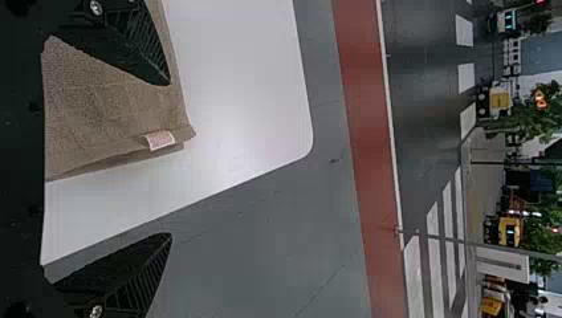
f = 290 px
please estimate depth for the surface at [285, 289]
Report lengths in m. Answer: 1.715
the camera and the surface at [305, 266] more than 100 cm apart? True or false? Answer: True
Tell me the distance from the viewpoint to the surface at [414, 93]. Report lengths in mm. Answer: 3530
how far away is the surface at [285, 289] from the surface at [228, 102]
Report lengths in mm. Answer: 1583
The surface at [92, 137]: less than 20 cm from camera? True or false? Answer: False
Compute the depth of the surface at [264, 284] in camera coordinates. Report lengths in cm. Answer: 157.8
